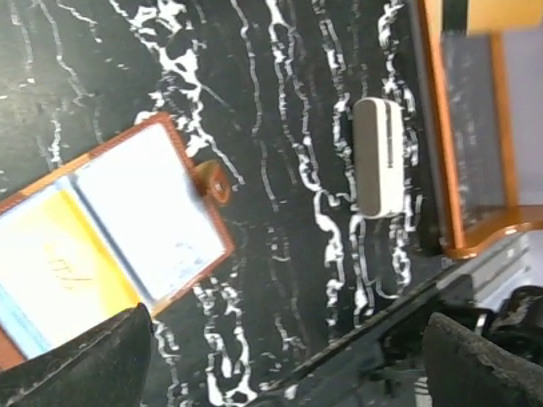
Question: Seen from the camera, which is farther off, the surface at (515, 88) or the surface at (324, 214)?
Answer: the surface at (515, 88)

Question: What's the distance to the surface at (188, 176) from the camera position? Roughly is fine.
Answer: roughly 335 millimetres

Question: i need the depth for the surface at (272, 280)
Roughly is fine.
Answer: roughly 398 millimetres

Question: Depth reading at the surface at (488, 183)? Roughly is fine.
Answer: roughly 653 millimetres

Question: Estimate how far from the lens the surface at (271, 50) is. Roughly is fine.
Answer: roughly 405 millimetres

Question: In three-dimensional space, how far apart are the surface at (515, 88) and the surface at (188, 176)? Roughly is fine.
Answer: roughly 528 millimetres

